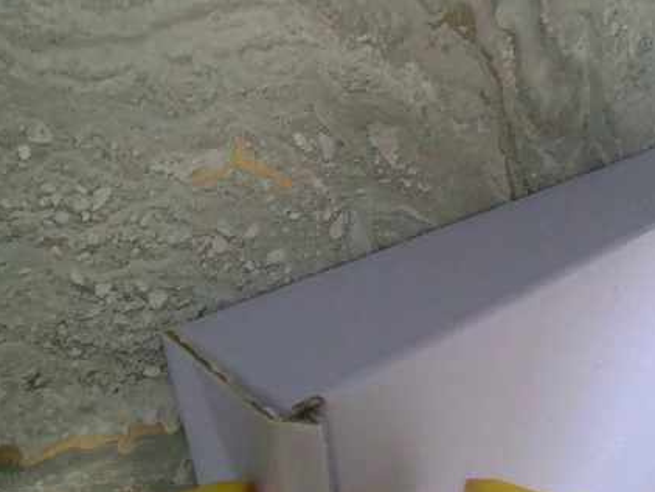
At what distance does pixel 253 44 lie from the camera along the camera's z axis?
10.9cm

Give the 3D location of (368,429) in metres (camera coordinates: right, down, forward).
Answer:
(0.006, 0.027, 0.088)

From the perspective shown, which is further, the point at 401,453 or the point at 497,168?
the point at 497,168

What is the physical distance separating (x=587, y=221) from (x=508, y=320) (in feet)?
0.157

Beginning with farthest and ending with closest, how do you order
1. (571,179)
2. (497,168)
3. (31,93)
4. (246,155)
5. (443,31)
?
(571,179)
(497,168)
(443,31)
(246,155)
(31,93)

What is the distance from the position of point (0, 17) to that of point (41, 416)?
60 millimetres

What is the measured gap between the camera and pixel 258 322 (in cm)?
10.7

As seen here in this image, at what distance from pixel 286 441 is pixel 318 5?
7.9cm

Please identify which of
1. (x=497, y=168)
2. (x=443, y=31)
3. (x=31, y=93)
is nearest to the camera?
(x=31, y=93)

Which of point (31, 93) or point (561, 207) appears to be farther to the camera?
point (561, 207)

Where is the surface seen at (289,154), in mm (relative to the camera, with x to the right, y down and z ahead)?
(-7, -17, 117)

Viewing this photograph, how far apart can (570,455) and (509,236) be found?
0.049m

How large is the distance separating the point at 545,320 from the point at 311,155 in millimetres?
54

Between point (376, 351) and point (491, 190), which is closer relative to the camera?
point (376, 351)

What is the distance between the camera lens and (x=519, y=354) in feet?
0.352

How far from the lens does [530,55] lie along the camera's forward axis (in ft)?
0.509

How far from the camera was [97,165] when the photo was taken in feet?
0.316

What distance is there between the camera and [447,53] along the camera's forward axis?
0.138m

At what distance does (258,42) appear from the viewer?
4.30 inches

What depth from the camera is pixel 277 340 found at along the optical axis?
0.100m

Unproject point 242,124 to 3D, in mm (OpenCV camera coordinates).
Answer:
(-15, -21, 110)

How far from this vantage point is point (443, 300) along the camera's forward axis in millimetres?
107

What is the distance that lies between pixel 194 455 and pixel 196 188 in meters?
0.048
